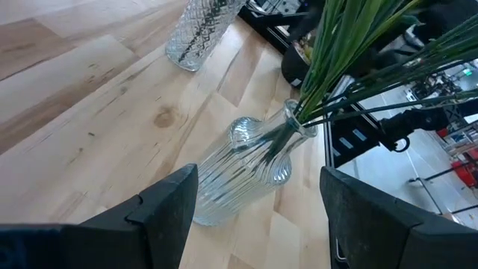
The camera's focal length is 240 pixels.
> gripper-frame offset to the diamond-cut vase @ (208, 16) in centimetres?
left 5.0, up 9.2 and forward 22.3
